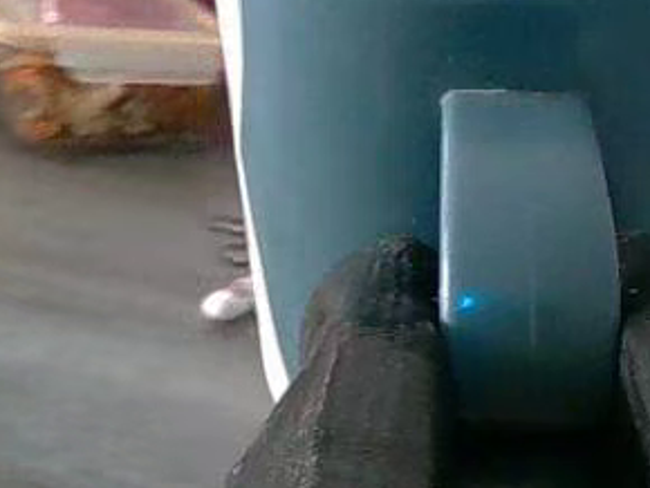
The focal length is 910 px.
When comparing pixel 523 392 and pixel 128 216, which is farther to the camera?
pixel 128 216

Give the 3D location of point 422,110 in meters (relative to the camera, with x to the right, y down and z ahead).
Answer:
(0.010, -0.014, 0.094)

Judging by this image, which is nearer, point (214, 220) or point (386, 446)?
point (386, 446)

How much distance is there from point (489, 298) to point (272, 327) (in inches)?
2.67

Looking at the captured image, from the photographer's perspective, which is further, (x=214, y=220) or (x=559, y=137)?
(x=214, y=220)

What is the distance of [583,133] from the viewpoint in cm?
8.3

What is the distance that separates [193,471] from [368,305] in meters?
0.200

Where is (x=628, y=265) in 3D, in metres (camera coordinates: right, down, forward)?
(0.028, 0.002, 0.082)

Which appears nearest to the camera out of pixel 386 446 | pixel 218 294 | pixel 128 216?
pixel 386 446

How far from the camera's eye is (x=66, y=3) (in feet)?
1.633

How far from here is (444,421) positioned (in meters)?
0.067

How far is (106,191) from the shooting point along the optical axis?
44.0 cm

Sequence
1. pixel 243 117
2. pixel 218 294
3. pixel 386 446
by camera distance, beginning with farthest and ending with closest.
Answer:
pixel 218 294
pixel 243 117
pixel 386 446

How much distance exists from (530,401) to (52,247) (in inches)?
13.15

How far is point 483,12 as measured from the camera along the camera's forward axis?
0.085 meters

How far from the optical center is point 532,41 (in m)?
0.086

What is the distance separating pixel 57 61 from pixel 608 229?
16.09 inches

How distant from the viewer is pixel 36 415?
0.282m

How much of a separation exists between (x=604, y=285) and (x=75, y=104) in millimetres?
421

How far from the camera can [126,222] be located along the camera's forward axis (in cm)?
41.2

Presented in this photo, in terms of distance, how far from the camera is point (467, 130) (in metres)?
0.085

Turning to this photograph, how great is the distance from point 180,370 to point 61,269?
0.083m

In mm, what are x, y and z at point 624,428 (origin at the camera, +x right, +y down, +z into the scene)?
(23, 14, 67)
